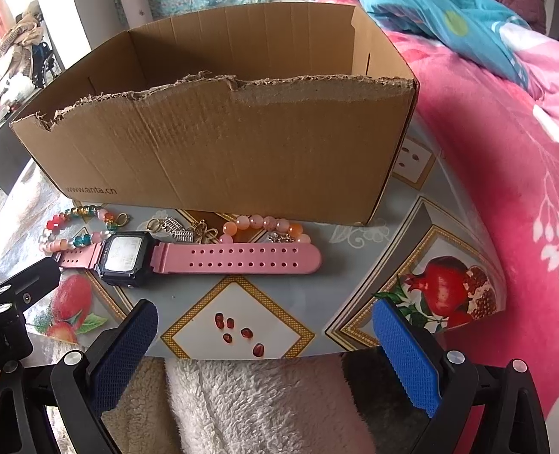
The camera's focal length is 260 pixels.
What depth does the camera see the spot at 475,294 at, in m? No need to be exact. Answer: 0.15 m
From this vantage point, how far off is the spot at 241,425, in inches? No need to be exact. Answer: 5 in
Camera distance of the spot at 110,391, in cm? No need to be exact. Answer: 6 cm
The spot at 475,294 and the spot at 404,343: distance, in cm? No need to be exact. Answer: 12 cm
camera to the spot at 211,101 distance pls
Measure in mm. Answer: 109 mm
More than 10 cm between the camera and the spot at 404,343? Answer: no
